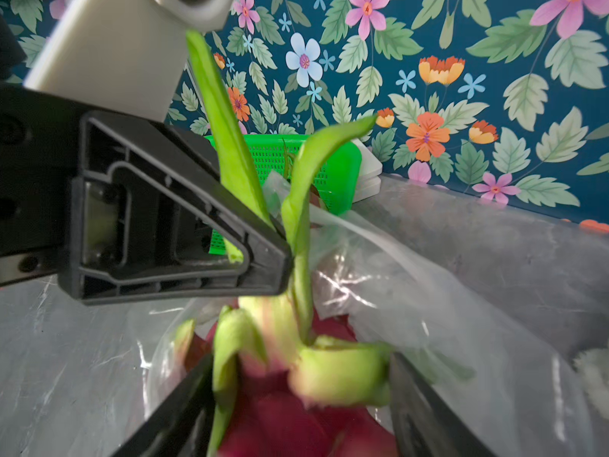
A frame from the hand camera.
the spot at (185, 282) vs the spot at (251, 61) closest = spot at (185, 282)
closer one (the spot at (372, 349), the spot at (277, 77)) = spot at (372, 349)
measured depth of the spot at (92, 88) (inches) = 4
